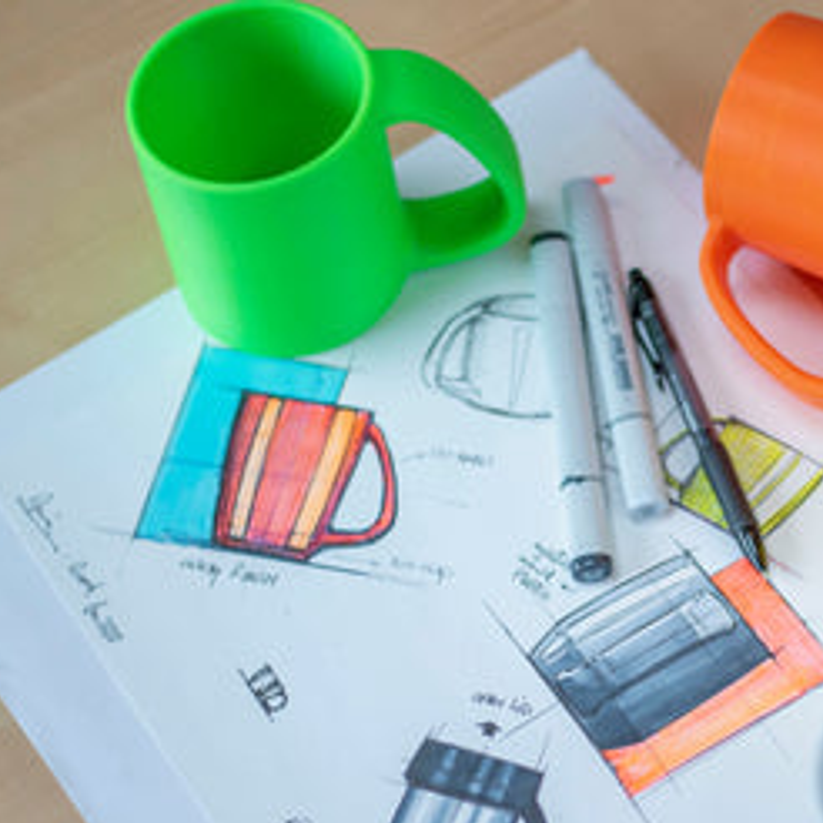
The width across the white marker pen at 570,409 works out to 1.2 cm.
The true width of the black pen at 694,416 is 1.0 cm.
The distance from the black pen at 694,416 to the white marker pen at 570,409 is 4.1 cm.
